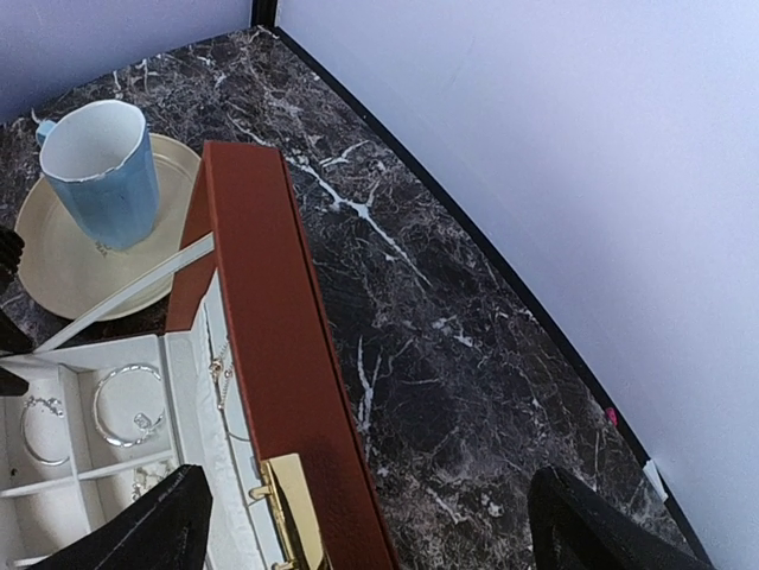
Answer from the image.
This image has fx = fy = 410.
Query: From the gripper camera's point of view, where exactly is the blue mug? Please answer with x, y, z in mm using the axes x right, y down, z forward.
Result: (-225, -108, 273)
